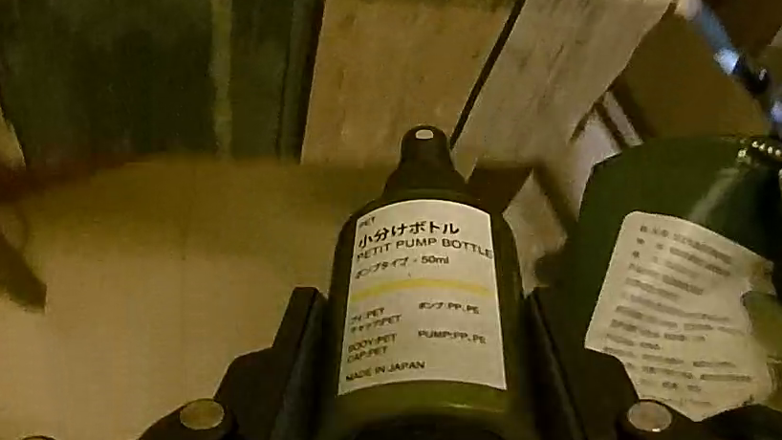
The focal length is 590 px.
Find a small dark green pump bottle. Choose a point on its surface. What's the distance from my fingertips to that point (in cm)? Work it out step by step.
Where the fingertips would meet: at (426, 310), depth ≈ 13.1 cm
Small dark green pump bottle: at (423, 388), depth ≈ 8.4 cm
Forward = object depth − fingertip depth = 8.4 − 13.1 = -4.7 cm
Right of the fingertips ≈ 0.0 cm
Down from the fingertips ≈ 0.0 cm
Total distance = √(forward² + right² + down²) = √((-4.7)² + 0.0² + 0.0²) = 4.7 cm
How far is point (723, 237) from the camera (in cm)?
16.0
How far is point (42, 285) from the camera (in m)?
0.811
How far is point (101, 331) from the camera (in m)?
0.813
